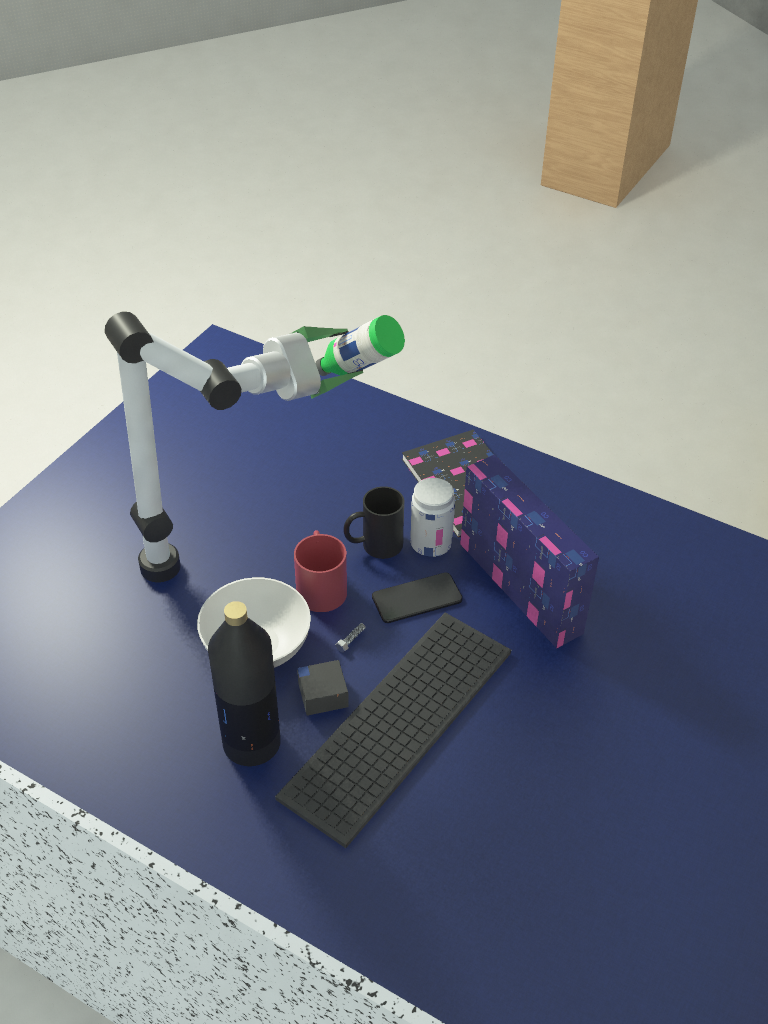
When you look at this photo, can you tell me which of the two, the mug at <380, 522> or the bottle at <244, 688>, is positioned farther away from the camera that took it?
A: the mug
B: the bottle
=> A
does the keyboard at <392, 729> sit further than 4 m away from the lens
A: No
B: Yes
=> A
please estimate depth for pixel <664, 362>
A: 3.47 m
B: 7.13 m
C: 14.65 m
D: 1.69 m
=> A
How do pixel <43, 876> and pixel <91, 996> compare, which is closer to the camera?
A: pixel <91, 996>
B: pixel <43, 876>
=> B
What distance separates the box at <323, 687> from the camera?
A: 1.02 m
B: 1.85 m
=> B
